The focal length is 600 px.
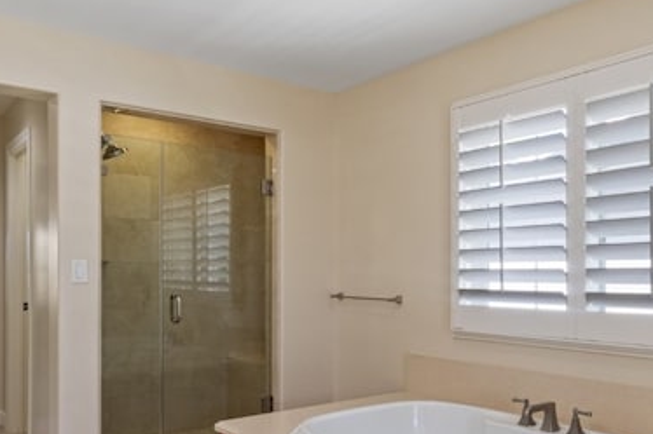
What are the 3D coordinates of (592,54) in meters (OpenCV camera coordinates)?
(1.13, -0.69, 2.51)

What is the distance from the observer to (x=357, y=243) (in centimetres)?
389

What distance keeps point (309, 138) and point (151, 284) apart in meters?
1.35

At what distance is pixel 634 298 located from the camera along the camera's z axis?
221 centimetres

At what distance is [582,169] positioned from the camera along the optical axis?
2.45 meters

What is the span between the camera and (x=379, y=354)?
11.9 feet

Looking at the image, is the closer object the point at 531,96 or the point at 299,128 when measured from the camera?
the point at 531,96

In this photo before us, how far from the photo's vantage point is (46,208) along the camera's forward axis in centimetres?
373

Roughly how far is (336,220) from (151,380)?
1.51m

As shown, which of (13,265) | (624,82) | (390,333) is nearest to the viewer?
(624,82)

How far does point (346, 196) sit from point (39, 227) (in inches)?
72.5

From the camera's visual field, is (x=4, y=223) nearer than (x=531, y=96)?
No

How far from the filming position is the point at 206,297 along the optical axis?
3.87 metres

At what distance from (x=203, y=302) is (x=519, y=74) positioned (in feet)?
7.56

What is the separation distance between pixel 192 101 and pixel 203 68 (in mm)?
209

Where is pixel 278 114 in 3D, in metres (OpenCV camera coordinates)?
(-0.29, -0.64, 3.96)

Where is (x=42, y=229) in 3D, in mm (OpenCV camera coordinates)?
(-1625, 86, 3780)

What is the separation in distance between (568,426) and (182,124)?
2.75 m

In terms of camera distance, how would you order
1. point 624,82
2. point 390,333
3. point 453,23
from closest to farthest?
point 624,82 < point 453,23 < point 390,333

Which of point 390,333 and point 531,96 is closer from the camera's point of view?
point 531,96

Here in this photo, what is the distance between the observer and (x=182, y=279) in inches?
150

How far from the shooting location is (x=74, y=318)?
327 centimetres

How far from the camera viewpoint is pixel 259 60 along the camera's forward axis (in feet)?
11.8
